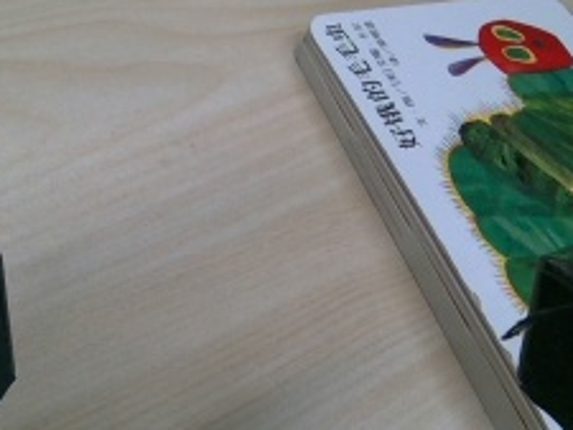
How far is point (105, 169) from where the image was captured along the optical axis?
14.6cm

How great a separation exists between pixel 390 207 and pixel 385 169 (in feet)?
0.039

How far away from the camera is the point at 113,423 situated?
0.386ft

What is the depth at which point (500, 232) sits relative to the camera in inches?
6.82

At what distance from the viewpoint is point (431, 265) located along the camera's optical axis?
167 mm

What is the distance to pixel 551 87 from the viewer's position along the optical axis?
22.0 cm

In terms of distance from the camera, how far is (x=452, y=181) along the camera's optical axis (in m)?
0.177

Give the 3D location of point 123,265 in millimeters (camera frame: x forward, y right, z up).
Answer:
(136, -41, -13)

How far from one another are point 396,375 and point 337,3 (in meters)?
0.140

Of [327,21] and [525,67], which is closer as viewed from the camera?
[327,21]

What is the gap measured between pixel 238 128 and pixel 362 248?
52 millimetres

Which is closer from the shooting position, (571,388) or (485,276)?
(571,388)

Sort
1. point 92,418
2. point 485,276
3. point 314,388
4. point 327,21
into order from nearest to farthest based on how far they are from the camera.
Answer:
point 92,418, point 314,388, point 485,276, point 327,21

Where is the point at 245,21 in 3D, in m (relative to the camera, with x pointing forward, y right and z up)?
(0.194, -0.015, 0.066)

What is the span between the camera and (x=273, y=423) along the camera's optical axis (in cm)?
13.3

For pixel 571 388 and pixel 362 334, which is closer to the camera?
pixel 571 388

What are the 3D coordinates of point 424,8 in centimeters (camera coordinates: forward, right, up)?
(22.0, 5.0, 7.7)

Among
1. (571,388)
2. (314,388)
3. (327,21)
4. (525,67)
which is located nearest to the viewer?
(571,388)

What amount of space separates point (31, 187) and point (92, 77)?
4.1 cm

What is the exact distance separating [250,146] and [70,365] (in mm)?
84

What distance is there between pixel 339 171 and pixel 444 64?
59mm

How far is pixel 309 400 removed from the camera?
0.139 metres

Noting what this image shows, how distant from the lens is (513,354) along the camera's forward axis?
0.153m
